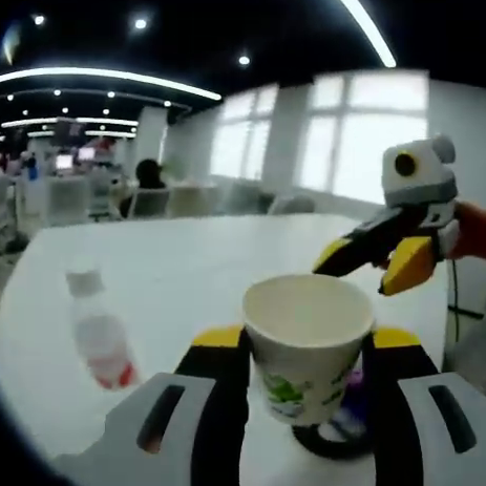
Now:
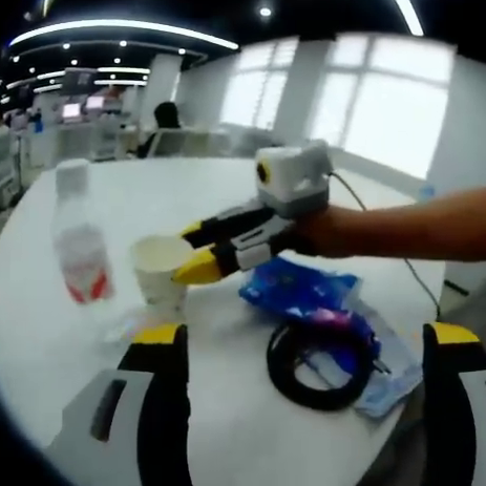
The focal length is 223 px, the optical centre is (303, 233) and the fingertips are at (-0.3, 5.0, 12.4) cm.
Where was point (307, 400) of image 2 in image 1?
[330, 453]
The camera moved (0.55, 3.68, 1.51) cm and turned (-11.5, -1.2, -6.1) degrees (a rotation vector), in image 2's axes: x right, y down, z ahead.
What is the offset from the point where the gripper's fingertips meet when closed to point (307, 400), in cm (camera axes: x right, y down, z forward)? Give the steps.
In image 1: (330, 453)
Lens distortion: too large to triangulate
Depth by eye ≈ 16.2 cm
Right of the camera ≈ 0.3 cm
Down from the camera ≈ 15.3 cm
Offset = (right, down, depth) - fingertips = (0.3, 15.3, 16.2) - (-0.3, 5.0, 12.4) = (0.6, 10.3, 3.8) cm
Would closing now pinch that exact spot? no
